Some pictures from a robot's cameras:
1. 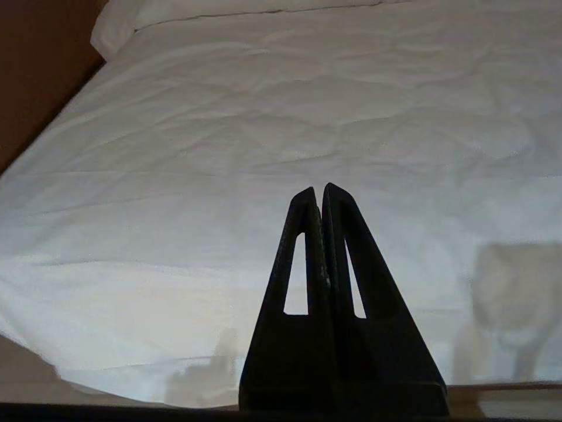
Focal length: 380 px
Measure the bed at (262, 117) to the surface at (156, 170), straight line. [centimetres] Best guess: 20.0 cm.
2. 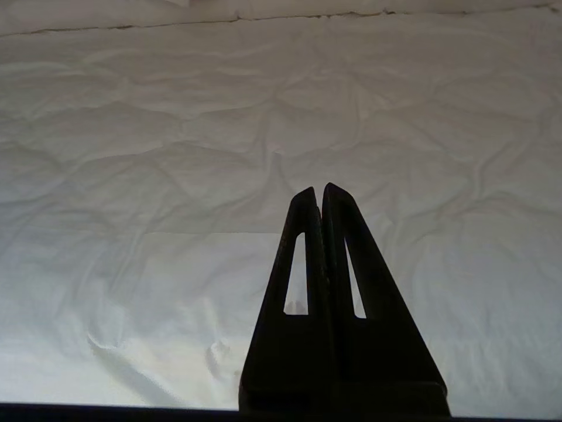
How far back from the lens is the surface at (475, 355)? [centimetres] The camera is 37.0 cm from the surface at (475, 355).
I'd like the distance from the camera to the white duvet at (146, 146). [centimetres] About 59.5 cm.
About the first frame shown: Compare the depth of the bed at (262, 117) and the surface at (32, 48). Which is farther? the surface at (32, 48)
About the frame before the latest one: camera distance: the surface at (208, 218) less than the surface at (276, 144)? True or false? True
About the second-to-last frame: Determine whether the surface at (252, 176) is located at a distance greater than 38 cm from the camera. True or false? True
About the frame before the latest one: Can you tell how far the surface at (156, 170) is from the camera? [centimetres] It's 54.0 cm away.
